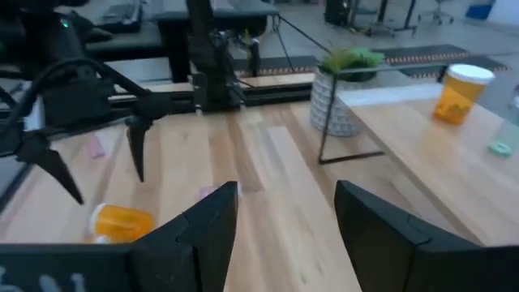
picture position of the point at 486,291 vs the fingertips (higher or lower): lower
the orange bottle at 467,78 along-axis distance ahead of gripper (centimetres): 22.8
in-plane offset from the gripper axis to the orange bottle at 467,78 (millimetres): 233 to the right; 22 up
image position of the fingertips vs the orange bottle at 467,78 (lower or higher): lower
